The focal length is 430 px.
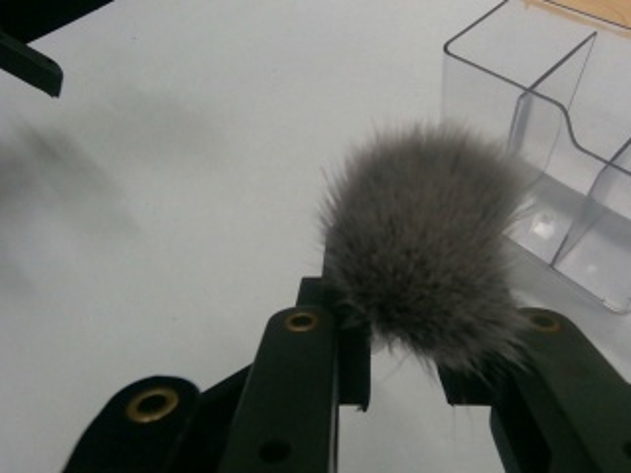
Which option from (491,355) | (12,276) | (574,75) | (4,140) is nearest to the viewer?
(491,355)

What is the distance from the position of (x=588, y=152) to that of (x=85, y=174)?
13.22 inches

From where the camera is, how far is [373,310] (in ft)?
0.242

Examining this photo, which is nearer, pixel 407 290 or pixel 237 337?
pixel 407 290

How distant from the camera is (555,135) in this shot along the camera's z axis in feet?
0.539

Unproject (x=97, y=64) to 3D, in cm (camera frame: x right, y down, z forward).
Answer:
(-20.7, -16.5, 42.7)

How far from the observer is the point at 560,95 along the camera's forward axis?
0.648ft

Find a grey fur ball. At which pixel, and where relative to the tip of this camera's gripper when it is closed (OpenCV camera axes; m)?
(420, 237), offset (-0.001, -0.006, -0.040)

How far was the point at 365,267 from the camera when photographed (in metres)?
0.074

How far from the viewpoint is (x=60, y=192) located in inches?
13.22

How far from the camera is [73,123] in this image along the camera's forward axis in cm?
38.1

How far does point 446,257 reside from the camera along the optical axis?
70mm

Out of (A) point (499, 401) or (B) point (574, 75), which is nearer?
(A) point (499, 401)

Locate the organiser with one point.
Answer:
(618,148)

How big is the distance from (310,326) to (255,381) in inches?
0.66

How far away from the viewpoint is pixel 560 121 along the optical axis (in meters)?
0.158

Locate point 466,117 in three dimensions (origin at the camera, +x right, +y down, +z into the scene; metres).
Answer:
(0.073, -0.058, 0.201)

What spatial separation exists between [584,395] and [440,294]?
24mm

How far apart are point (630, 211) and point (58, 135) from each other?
408 millimetres
